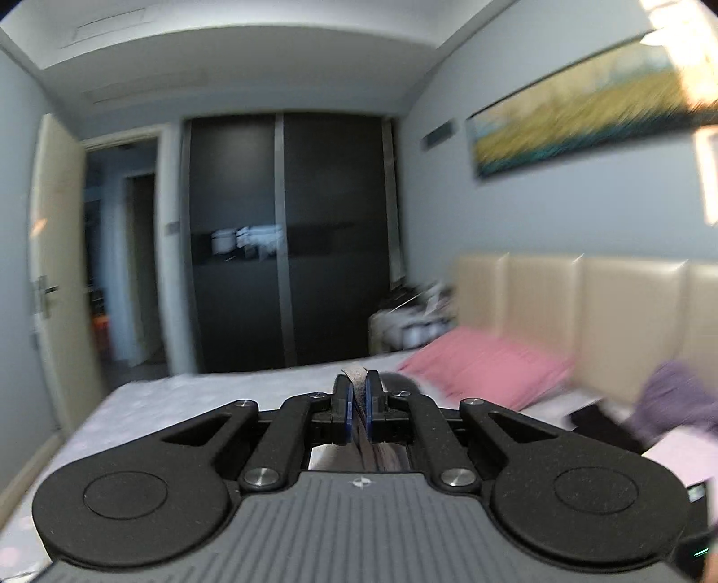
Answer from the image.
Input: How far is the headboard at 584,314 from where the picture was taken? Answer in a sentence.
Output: The camera depth at the headboard at 584,314 is 1116 millimetres.
